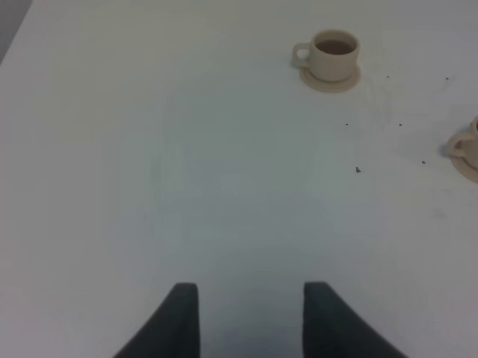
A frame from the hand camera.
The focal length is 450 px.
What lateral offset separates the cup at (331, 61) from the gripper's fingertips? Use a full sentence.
I need to move sideways to line up with the cup at (331, 61), and the move is 9.9 centimeters to the right.

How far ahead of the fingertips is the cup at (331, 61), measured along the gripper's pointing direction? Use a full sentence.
The axial distance from the jaws to the cup at (331, 61) is 42.6 centimeters.

